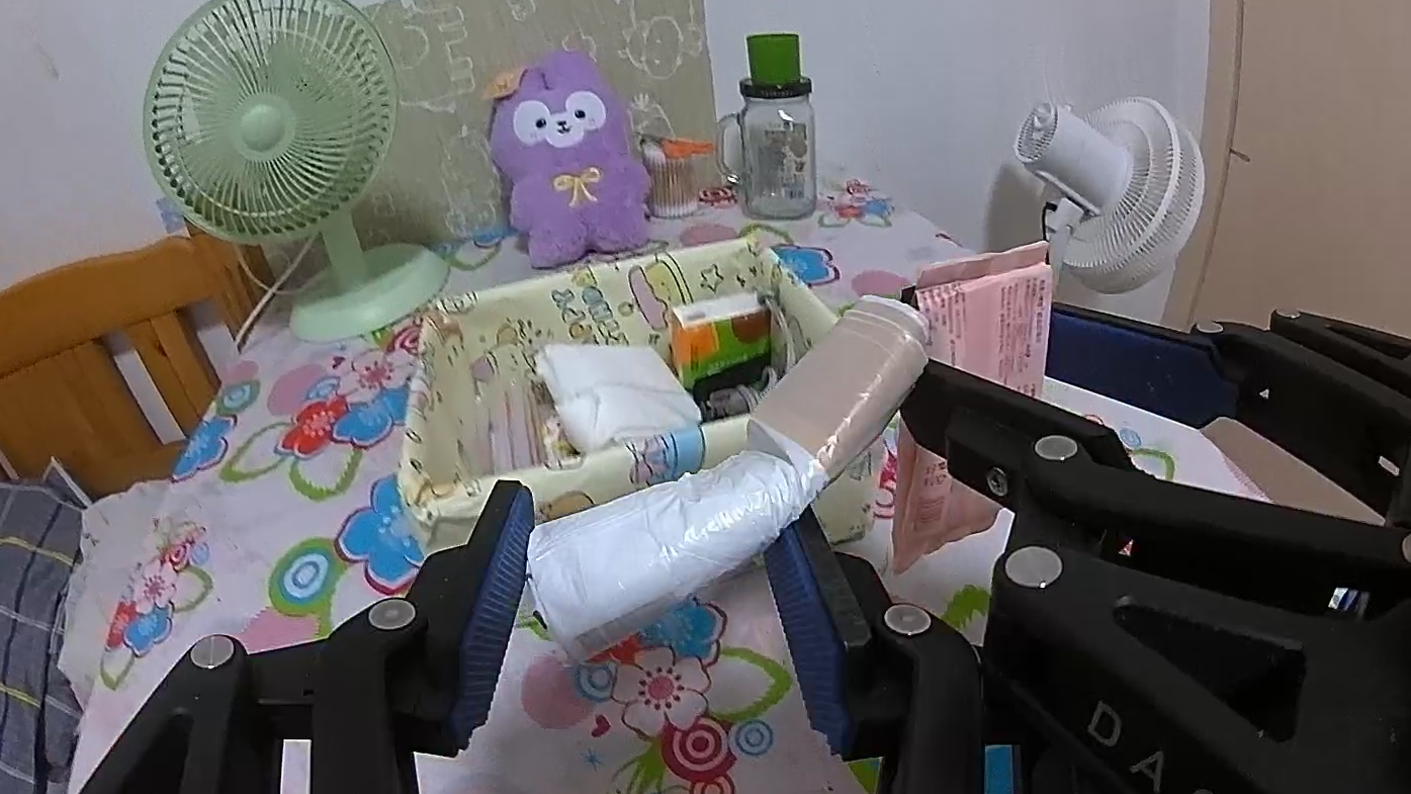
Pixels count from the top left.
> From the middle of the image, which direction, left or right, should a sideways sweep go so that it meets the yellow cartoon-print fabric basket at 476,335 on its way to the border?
left
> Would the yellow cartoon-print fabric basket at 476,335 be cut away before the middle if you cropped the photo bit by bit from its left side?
yes
